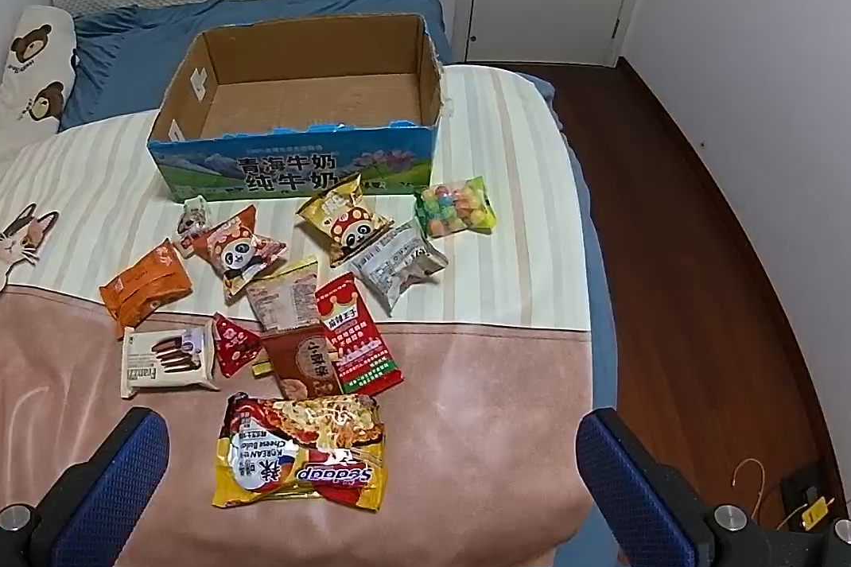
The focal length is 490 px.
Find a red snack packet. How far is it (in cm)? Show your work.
Pixel: (368, 370)
Edge pixels: (332, 347), (375, 326)
Apparent span = sqrt((375 - 332)^2 + (347 - 326)^2) = 48 px
Physical span ≈ 4.3 cm
Distance from the camera = focal length * physical span / apparent span = 490 * 4.3 / 48 = 43.9 cm
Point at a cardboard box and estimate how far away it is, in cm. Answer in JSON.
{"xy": [271, 109], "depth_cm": 58.6}
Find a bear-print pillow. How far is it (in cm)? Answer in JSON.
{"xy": [24, 112], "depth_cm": 112.7}
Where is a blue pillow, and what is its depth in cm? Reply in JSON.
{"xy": [130, 51], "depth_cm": 142.7}
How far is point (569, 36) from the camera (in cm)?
202.6
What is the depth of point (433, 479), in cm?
36.6
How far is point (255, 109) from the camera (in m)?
0.591
